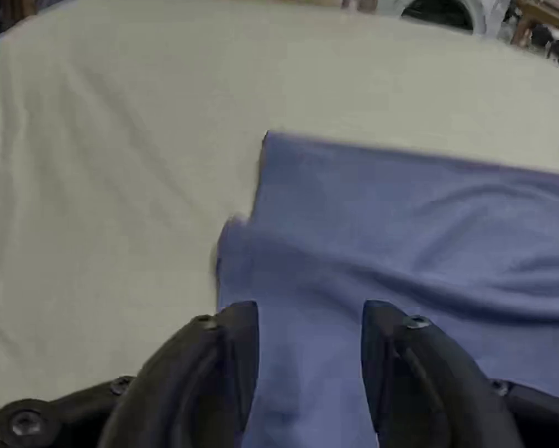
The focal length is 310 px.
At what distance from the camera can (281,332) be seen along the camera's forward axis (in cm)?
19.5

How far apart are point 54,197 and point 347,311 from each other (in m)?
0.263

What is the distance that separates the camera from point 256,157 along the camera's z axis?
11.54 inches

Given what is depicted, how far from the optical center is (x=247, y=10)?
0.625m

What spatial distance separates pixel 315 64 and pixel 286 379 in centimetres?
42.6

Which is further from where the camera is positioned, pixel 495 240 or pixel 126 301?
pixel 495 240

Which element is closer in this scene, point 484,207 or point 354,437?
point 354,437

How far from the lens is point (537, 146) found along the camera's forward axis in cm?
35.4

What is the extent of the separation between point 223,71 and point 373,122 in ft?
0.713

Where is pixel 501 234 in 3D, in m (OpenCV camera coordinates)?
(0.208, 0.019, 0.250)

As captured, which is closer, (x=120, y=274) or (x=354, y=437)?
(x=354, y=437)

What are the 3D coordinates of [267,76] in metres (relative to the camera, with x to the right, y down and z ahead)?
(-0.019, -0.200, 0.396)

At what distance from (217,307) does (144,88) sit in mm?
299

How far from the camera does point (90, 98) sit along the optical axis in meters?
0.333

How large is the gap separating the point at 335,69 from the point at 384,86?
80 millimetres

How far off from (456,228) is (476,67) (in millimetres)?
521

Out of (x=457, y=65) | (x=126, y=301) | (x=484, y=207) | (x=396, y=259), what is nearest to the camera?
(x=126, y=301)

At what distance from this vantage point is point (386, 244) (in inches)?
9.50

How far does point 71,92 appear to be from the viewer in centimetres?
34.1

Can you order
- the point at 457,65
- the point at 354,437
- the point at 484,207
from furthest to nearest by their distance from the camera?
the point at 457,65 > the point at 484,207 > the point at 354,437

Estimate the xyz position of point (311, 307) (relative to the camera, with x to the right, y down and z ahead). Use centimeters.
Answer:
(2.0, 5.6, 20.7)

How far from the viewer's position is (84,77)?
1.195ft

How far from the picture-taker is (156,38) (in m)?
0.462
